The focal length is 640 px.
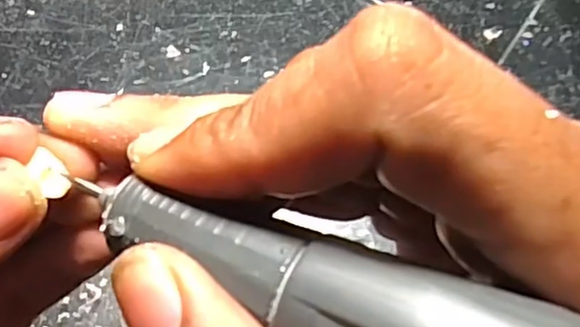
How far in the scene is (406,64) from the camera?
7.9 centimetres

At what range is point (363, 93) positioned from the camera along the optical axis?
80mm

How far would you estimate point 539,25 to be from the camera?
289 millimetres

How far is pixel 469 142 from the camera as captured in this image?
81 millimetres

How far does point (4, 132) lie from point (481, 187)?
0.085m

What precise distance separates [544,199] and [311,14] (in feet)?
0.707

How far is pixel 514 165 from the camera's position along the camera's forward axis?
82 millimetres

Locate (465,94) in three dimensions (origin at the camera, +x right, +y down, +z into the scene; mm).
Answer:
(21, -9, 81)

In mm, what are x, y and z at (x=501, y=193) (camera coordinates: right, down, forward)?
(25, 3, 83)

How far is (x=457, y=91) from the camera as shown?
0.265 feet

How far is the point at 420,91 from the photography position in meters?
0.080

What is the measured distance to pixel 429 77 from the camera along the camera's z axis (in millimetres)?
80

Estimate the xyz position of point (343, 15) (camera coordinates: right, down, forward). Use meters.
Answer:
(0.023, -0.067, 0.286)

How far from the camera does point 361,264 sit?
0.090 meters
